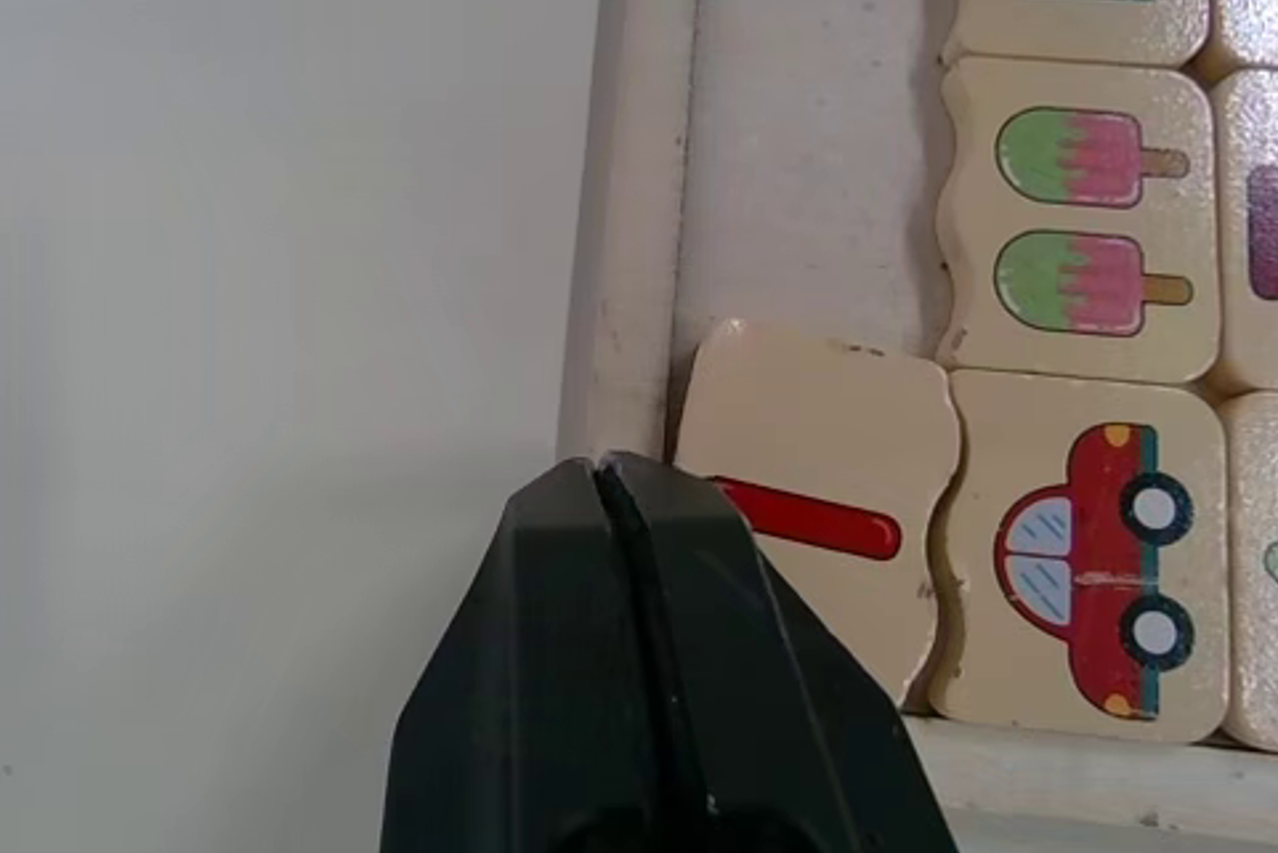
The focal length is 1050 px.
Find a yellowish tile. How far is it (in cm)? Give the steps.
Position in the image: (1082, 530)
Endpoints: (1073, 729), (1100, 385)
Size in pixels = sqrt((1100 - 1073)^2 + (729 - 385)^2) = 345 px
Real size ≈ 3.4 cm
Distance from the camera = focal length * real size / size in pixels = 1050 * 3.4 / 345 = 10.3 cm
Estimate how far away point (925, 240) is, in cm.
11.0
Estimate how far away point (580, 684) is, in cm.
6.5
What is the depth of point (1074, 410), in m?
0.10
